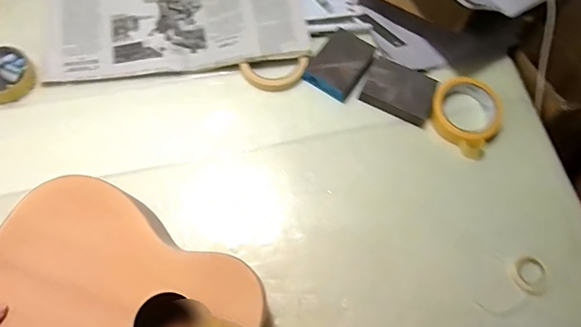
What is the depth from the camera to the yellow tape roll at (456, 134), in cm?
59.9
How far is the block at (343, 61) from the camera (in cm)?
61.7
